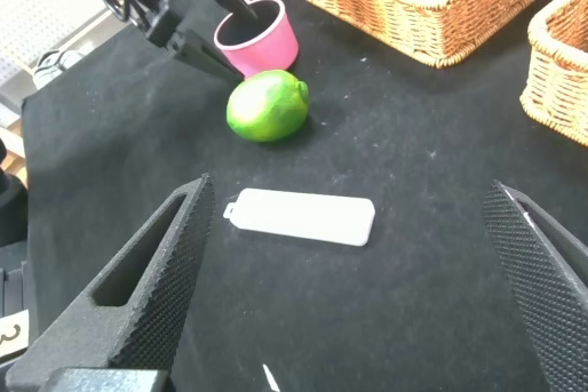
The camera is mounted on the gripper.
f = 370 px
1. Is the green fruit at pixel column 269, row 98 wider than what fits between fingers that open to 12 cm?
No.
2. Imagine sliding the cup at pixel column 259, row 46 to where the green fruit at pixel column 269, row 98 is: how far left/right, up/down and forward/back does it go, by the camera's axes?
Right: 2.0 cm; down: 7.6 cm; back: 6.5 cm.
